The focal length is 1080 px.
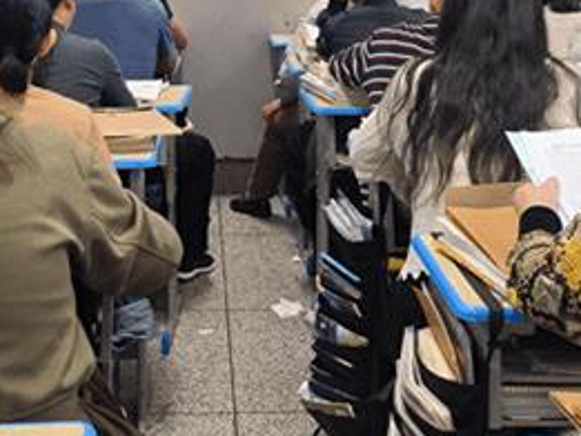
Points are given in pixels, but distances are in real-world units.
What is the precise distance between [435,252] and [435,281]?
7 centimetres

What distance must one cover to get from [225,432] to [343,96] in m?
1.12

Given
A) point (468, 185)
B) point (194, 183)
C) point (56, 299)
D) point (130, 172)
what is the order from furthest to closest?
point (194, 183) > point (130, 172) > point (468, 185) > point (56, 299)

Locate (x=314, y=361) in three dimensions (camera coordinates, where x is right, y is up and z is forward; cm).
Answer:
(6, -35, 268)

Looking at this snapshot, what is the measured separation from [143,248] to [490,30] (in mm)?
989

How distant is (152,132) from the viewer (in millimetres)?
2647

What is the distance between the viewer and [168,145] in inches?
130

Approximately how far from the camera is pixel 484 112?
226cm

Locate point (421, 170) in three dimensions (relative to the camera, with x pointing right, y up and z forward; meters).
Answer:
(0.28, 0.10, 2.34)

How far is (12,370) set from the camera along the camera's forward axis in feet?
4.77

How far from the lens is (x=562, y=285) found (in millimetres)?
1407

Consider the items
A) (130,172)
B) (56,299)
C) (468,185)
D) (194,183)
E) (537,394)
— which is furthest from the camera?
(194,183)

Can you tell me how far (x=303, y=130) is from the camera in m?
4.12

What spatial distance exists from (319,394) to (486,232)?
966mm

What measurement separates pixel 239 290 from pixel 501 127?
5.53 feet

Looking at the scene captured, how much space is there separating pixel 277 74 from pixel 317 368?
236cm

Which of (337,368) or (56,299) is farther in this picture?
(337,368)

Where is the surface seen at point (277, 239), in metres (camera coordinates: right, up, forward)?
(-0.05, -0.08, 4.31)

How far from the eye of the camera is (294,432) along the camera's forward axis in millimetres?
2808

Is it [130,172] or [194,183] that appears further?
[194,183]

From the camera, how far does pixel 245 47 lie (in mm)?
4911

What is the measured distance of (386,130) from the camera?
242 cm

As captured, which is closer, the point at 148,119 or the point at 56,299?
the point at 56,299
